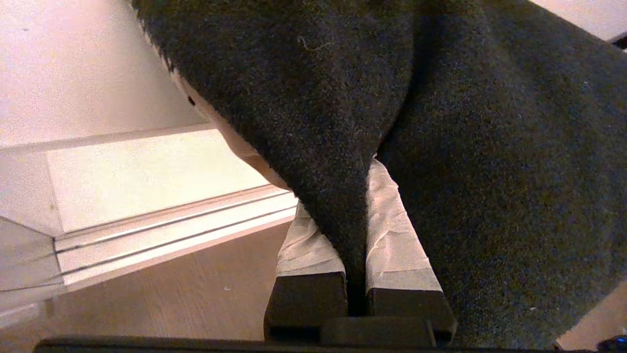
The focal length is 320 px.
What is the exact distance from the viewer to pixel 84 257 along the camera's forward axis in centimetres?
60.2

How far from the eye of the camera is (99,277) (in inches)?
24.16

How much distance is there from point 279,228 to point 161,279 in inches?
11.99

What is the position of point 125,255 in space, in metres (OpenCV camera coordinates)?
(-0.389, 0.152, 0.642)

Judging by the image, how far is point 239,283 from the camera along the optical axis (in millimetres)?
771

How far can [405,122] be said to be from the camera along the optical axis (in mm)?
146

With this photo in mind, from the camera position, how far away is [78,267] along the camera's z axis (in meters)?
0.59

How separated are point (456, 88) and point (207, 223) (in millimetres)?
694

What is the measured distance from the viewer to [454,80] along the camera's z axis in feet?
0.48

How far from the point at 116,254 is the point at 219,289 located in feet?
0.77

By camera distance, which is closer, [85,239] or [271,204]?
[85,239]

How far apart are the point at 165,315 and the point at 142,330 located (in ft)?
0.16

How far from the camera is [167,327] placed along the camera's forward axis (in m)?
0.67

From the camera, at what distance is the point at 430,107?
0.474ft

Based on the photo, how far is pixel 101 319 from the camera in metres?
0.62

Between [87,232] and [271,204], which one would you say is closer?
[87,232]

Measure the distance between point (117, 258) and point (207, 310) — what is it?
0.734 ft

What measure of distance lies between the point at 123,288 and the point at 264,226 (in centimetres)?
33.2

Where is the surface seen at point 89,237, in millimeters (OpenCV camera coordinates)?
(-439, 109, 608)

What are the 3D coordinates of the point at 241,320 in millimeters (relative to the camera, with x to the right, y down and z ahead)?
(-175, 330, 745)
